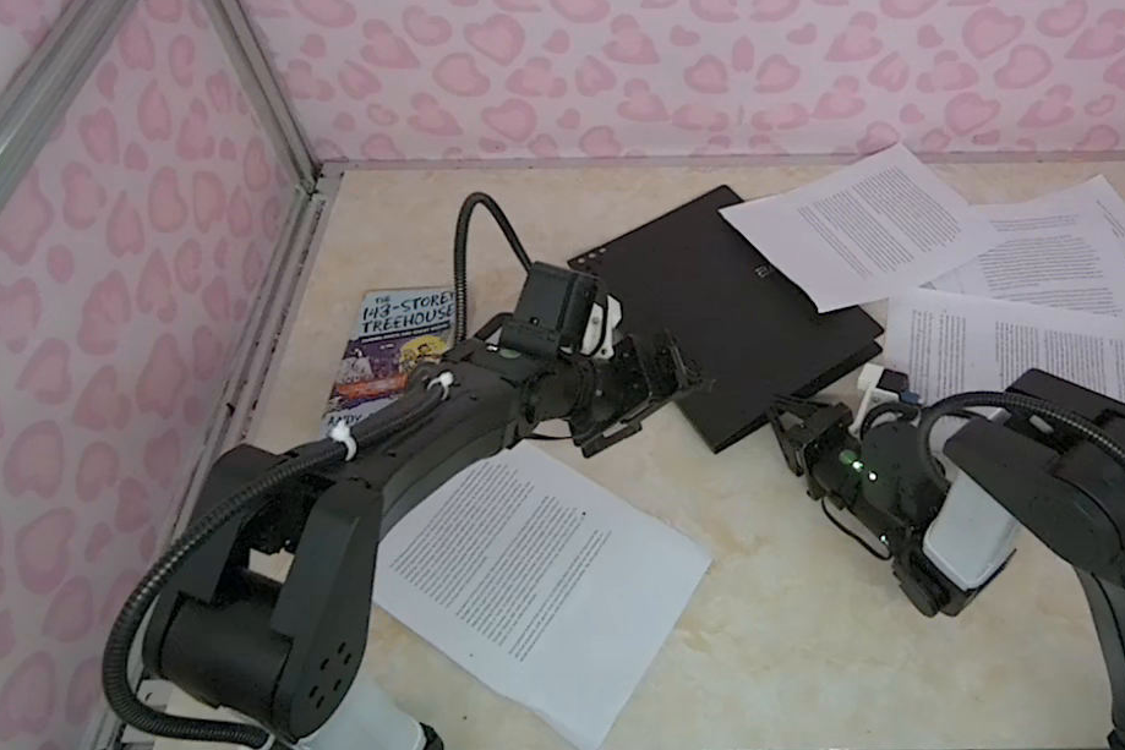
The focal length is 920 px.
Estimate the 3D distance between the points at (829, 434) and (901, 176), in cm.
46.2
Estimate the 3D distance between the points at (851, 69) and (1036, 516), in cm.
69.6
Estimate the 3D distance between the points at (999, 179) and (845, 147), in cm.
20.7
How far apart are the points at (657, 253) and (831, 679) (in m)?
0.509
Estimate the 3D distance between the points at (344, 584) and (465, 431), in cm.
15.2
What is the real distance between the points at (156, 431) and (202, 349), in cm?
12.0
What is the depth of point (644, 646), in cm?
83.7
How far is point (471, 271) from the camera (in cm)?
74.5
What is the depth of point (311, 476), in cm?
49.2
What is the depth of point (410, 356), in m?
1.013
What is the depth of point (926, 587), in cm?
77.6
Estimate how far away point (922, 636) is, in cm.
84.4
